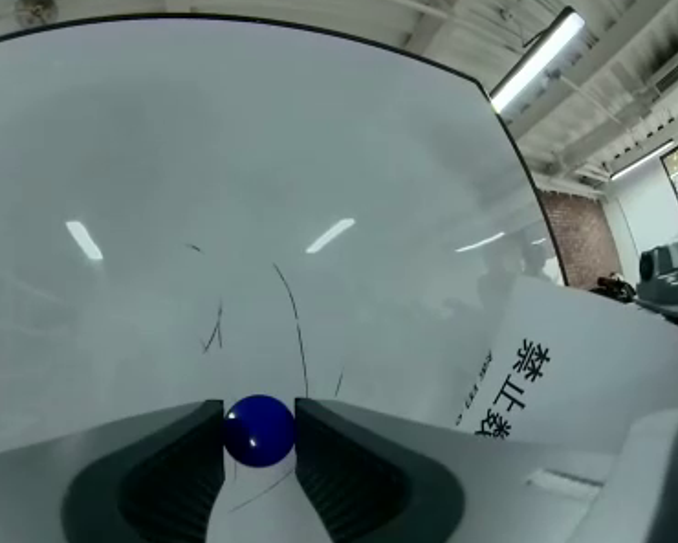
**Between the spot at x=156, y=277 and the whiteboard located at x=147, y=254, what's the distance?**
0.9 inches

**From this vantage point, how far off is the whiteboard located at x=147, y=254?**
7.7 inches

**Give the range difference of the spot at x=305, y=202 relative to the spot at x=156, y=277.**
3.3 inches

**How far from the camera would you say the spot at x=327, y=79 is?**
14.3 inches

**Does the spot at x=264, y=281 or the spot at x=343, y=228 sit farther from the camera?**
The spot at x=343, y=228

